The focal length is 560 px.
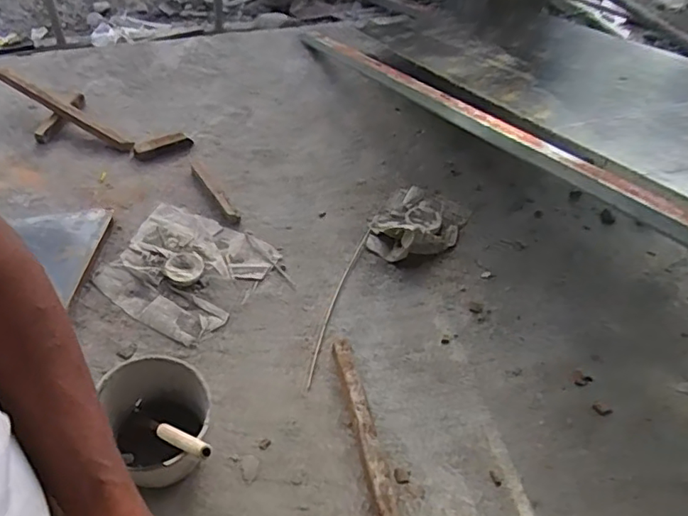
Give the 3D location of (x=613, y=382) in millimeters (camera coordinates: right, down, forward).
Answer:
(739, 345, 1632)

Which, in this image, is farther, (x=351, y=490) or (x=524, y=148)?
(x=524, y=148)

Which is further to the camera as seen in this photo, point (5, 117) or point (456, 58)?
point (456, 58)

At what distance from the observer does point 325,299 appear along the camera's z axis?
169.7 cm

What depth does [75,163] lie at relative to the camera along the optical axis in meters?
1.913

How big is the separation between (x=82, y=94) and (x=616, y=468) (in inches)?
84.47

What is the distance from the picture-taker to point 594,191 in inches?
53.42

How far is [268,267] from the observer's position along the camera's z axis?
68.62 inches

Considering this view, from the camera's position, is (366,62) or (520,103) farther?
(366,62)

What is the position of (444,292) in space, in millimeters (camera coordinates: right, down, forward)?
(310, 109, 1812)

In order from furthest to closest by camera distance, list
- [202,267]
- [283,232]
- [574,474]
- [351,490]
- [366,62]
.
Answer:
[366,62] > [283,232] > [202,267] > [574,474] > [351,490]

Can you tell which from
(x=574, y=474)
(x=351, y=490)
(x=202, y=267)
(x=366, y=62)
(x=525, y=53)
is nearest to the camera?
(x=351, y=490)

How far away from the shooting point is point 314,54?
2499mm

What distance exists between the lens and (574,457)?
4.899 feet

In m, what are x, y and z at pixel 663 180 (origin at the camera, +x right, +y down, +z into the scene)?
(0.742, -0.181, 1.403)

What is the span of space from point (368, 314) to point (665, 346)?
2.856 ft

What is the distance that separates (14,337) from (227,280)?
1.369m

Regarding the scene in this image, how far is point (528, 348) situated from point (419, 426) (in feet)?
1.478

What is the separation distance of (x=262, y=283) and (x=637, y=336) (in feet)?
3.720

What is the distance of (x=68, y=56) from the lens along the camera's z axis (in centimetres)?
225.5

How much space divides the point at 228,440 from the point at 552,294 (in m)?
1.123

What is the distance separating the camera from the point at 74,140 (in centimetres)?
194.6

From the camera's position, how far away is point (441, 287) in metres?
1.818
